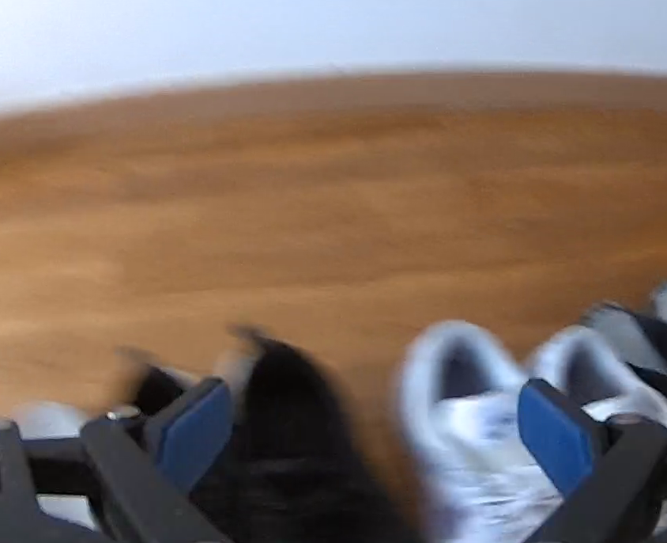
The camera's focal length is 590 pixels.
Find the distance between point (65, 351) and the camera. Estimated at 42.9cm.
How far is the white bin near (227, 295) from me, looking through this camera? I can't see the white bin here.
